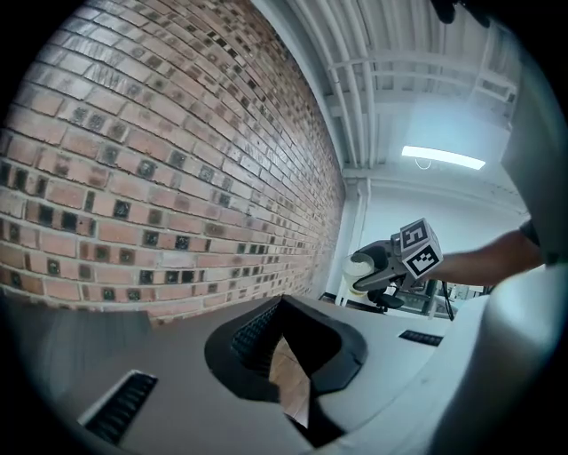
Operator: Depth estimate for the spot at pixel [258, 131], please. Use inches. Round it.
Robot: I'd estimate 21 inches.
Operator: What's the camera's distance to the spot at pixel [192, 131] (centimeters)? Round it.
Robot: 32 centimeters from the camera.
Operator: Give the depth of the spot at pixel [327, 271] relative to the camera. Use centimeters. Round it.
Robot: I'd estimate 253 centimeters.
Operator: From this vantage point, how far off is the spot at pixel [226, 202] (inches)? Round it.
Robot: 19 inches or so.
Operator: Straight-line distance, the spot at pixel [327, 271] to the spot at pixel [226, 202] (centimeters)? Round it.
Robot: Close to 252 centimeters.
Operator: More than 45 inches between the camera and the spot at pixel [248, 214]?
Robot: No.
